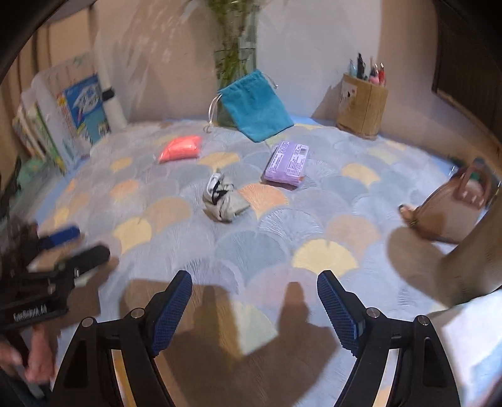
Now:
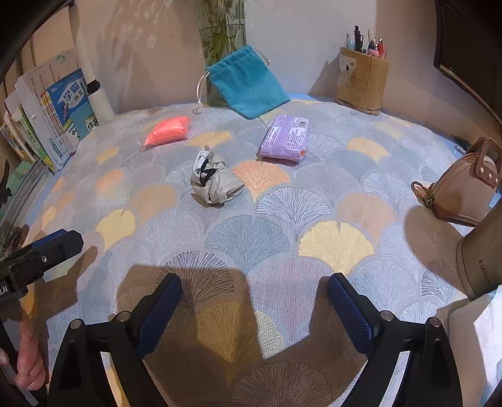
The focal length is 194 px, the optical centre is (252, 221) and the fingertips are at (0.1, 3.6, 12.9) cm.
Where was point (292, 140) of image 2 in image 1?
[293, 167]
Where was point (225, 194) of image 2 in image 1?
[233, 213]
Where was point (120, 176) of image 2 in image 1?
[135, 187]
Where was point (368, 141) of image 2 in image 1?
[362, 166]
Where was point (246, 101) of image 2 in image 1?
[254, 124]
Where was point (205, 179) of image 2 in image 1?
[216, 199]
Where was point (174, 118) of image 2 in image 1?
[187, 137]
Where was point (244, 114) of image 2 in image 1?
[251, 137]
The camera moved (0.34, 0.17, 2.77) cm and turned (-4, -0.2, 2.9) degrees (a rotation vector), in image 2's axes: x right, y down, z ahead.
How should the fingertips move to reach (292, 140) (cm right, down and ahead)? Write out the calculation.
Match in image 1: (293, 167)
Lens distortion: too large to triangulate
Depth: about 17.0 cm
Right of the camera: about 3.8 cm
Down from the camera: about -7.7 cm
Offset = (right, down, depth) - fingertips = (3.8, -7.7, 17.0) - (0.1, 3.6, 12.9) = (3.7, -11.3, 4.1) cm
Between the fingers? no
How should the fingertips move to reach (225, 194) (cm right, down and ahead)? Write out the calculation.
Match in image 1: (233, 213)
Lens distortion: small
Without the rotation = (233, 213) rotated by (4, 0.2, -2.9) degrees = (233, 200)
Disparity in x = 233 - 225 = 8 px, too small to triangulate
Depth: about 13.8 cm
Right of the camera = (x - centre x) * depth / focal length = (225 - 252) * 13.8 / 194 = -1.9 cm
Down from the camera = (y - centre y) * depth / focal length = (194 - 221) * 13.8 / 194 = -1.9 cm
Offset = (right, down, depth) - fingertips = (-1.9, -1.9, 13.8) - (0.1, 3.6, 12.9) = (-2.0, -5.5, 0.9) cm
Between the fingers? no
